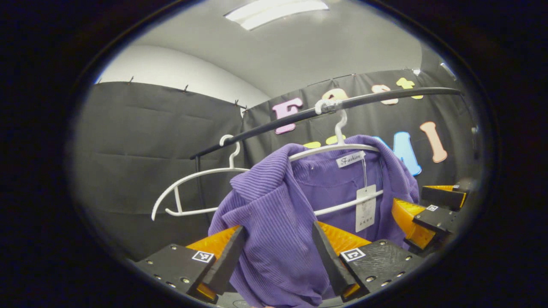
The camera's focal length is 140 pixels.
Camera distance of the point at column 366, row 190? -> It's 17.1 cm away.
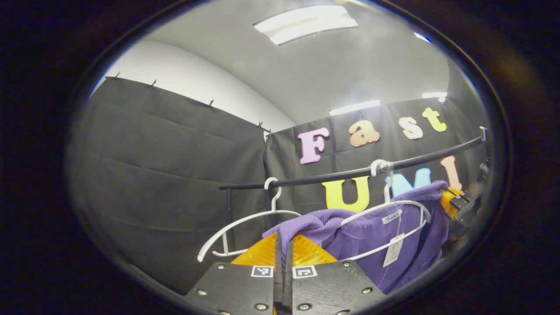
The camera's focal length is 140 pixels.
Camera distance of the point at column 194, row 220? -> It's 73.4 cm away.
